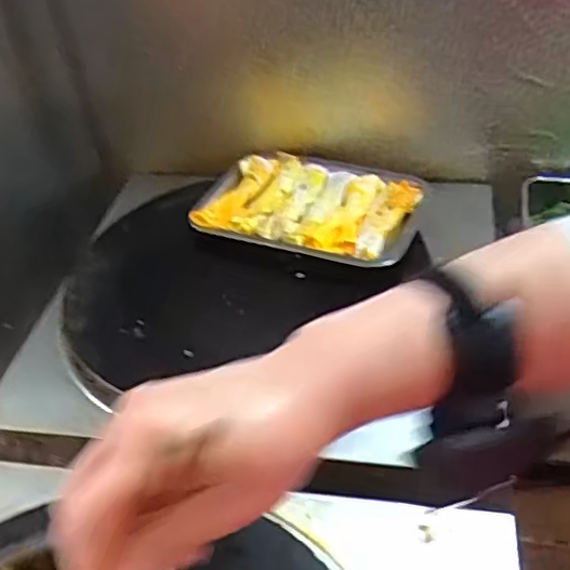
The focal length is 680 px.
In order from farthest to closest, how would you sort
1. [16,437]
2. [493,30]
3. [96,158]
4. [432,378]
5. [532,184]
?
[96,158]
[532,184]
[493,30]
[16,437]
[432,378]

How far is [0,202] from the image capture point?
0.917m

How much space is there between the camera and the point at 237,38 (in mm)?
797

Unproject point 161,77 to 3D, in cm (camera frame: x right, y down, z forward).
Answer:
(-16.1, -27.1, 89.5)

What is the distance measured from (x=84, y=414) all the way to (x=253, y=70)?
45.8 centimetres

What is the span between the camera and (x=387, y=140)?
855 mm

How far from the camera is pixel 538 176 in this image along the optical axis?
2.733 ft

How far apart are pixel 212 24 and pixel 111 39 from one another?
0.157 metres

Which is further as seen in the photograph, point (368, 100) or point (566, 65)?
point (368, 100)

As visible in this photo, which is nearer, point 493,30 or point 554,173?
point 493,30

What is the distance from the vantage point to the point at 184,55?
855 millimetres

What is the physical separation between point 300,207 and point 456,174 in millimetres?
221

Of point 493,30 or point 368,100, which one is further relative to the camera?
point 368,100

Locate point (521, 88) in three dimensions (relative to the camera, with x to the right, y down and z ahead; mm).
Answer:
(272, -226, 775)

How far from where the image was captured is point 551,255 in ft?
1.008

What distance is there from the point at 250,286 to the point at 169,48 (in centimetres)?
34.1

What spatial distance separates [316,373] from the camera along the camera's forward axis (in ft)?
0.953

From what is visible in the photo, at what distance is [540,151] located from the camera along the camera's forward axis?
83.4 centimetres

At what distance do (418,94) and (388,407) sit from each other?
60.6 centimetres

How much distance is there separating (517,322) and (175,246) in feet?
1.657

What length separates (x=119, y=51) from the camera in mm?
882

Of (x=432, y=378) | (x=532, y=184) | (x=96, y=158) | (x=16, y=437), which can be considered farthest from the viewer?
(x=96, y=158)

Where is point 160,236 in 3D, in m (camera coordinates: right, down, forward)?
(-0.138, -0.054, 0.757)
